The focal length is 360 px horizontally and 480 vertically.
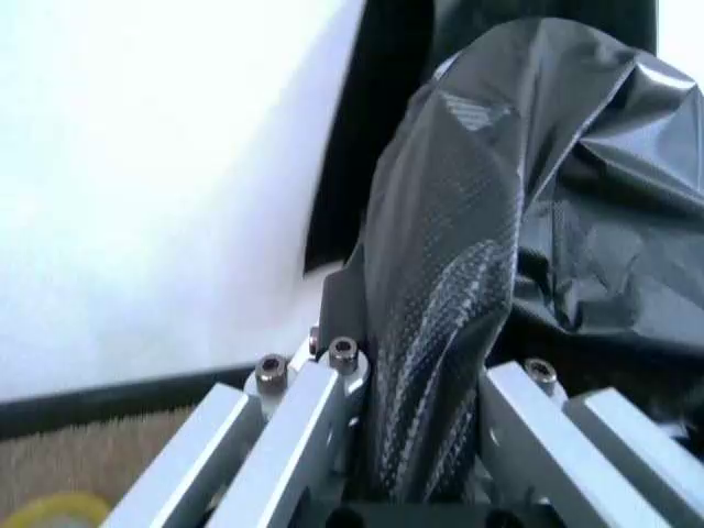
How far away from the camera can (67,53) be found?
21.4 centimetres

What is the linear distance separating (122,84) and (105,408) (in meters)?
0.311

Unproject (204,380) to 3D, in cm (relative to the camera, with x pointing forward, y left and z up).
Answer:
(45.1, 18.4, -10.7)

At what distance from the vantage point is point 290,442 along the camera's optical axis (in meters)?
0.069

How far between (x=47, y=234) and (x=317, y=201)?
218 millimetres

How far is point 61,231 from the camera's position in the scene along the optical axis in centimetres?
27.3

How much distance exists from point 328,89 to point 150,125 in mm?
136

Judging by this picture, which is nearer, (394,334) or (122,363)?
(394,334)

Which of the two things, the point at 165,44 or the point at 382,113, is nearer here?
the point at 165,44

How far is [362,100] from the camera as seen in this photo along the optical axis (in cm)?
30.8

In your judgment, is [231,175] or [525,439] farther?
[231,175]

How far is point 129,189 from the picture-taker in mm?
275

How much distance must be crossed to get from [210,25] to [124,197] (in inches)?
4.84

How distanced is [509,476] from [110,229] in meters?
0.316

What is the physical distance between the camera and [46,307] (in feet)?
1.000

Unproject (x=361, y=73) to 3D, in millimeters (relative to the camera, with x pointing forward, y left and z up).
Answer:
(295, -10, 121)

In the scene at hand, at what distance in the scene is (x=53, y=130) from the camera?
234mm

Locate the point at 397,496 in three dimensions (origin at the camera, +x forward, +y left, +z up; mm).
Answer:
(88, -12, -43)

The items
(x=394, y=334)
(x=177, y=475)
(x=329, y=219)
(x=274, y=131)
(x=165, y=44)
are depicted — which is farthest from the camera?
(x=329, y=219)

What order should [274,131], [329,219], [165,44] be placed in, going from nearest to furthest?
[165,44], [274,131], [329,219]

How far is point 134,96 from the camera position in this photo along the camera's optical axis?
24.1cm

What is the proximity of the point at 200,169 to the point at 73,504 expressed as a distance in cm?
30.2

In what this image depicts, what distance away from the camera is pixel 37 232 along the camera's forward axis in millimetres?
267
